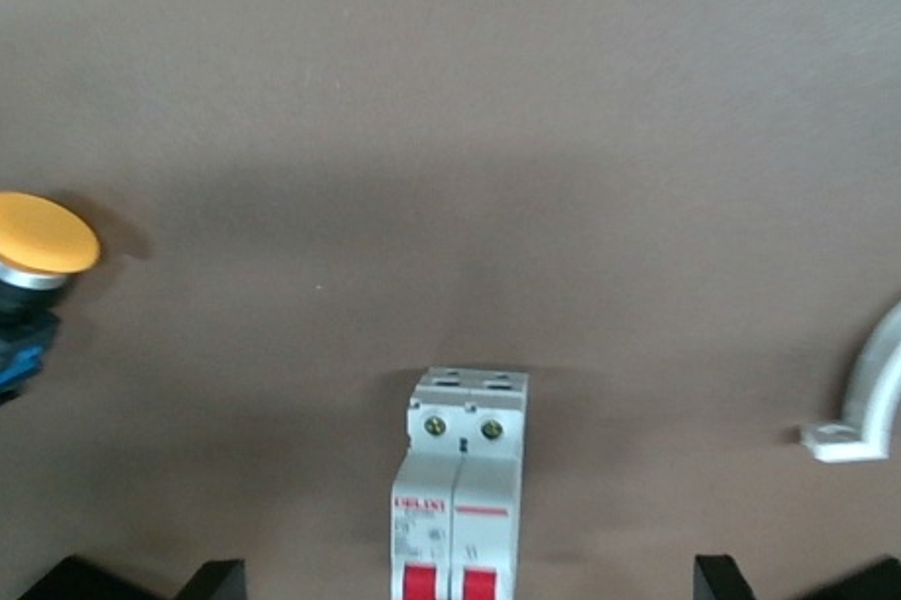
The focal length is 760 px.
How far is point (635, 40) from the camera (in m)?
0.24
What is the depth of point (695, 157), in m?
0.25
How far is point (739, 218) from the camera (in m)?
0.25
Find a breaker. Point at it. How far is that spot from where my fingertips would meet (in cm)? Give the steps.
Where the fingertips would meet: at (471, 571), depth ≈ 16.4 cm
Breaker: at (460, 500), depth ≈ 21.5 cm
Forward = object depth - fingertip depth = 21.5 - 16.4 = 5.1 cm
Right of the fingertips ≈ -0.6 cm
Down from the fingertips ≈ -0.2 cm
Distance = √(forward² + right² + down²) = √(5.1² + (-0.6)² + (-0.2)²) = 5.1 cm
